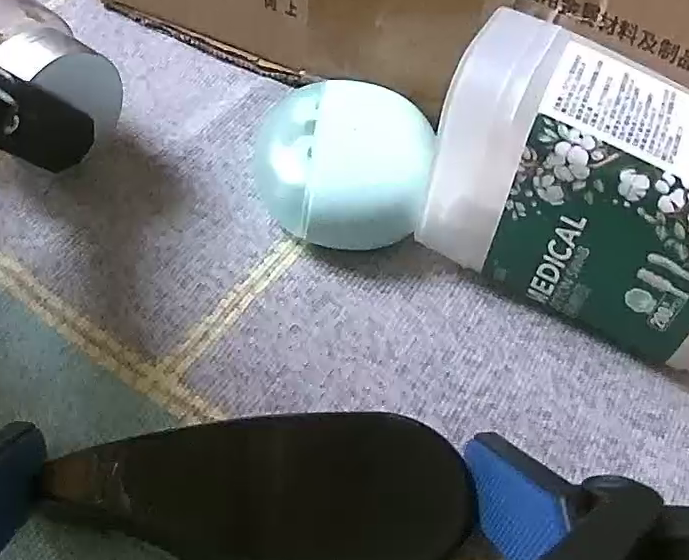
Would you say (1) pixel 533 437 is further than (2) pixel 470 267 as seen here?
No

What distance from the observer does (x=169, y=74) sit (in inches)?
9.41

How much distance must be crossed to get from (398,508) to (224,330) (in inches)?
2.73

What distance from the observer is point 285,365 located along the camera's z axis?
0.17 meters

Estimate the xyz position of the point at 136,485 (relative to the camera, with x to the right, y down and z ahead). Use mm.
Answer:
(-35, 36, 122)

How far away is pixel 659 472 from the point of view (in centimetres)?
16.3

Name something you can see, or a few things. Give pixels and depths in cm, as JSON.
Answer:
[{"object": "pale mint round lid", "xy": [342, 165], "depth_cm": 18.7}, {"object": "green floral label", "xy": [621, 198], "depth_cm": 15.0}]

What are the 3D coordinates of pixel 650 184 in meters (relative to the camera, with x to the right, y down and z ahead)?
(0.064, -0.019, 0.145)

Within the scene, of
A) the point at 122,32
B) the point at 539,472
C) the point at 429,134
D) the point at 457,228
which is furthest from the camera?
the point at 122,32

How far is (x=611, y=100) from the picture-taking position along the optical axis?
149 millimetres

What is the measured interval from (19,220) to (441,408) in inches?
4.85

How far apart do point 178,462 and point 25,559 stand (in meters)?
0.04

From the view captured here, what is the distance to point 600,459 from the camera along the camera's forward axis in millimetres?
164

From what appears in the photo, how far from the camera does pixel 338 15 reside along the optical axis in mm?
212

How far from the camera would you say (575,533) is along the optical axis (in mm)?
82

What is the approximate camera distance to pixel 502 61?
0.15 metres

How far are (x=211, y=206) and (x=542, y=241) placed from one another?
90 mm

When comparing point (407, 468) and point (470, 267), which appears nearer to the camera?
point (407, 468)
